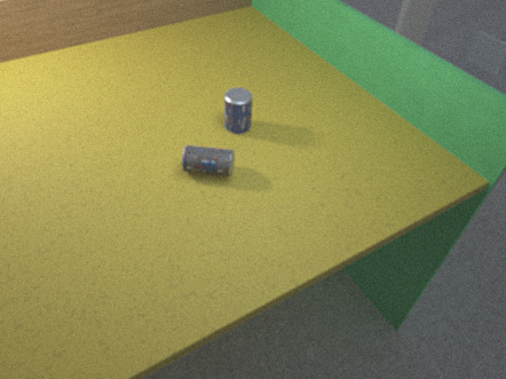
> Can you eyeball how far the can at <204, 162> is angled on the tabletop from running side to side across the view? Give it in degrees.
6°.
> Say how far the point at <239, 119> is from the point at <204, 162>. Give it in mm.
182 mm.
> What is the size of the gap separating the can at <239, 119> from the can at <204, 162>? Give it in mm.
110 mm.
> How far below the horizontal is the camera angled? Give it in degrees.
48°.
